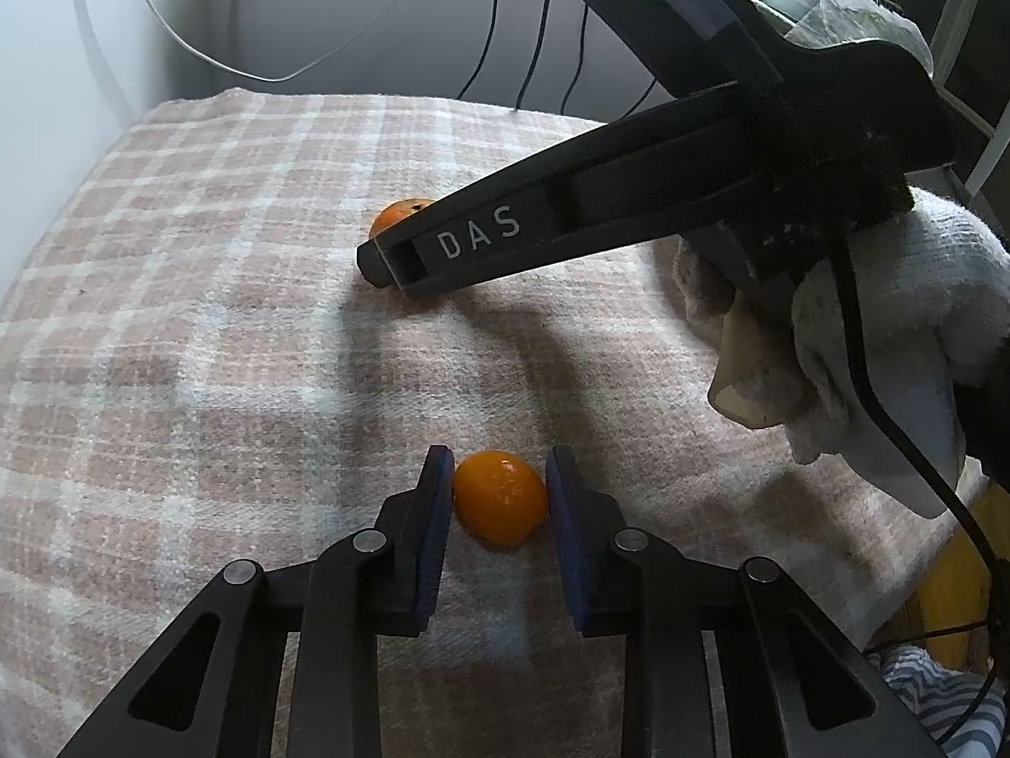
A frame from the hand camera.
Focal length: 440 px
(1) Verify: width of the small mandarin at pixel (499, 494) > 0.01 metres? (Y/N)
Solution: Y
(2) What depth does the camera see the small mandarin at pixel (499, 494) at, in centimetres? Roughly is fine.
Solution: 11 centimetres
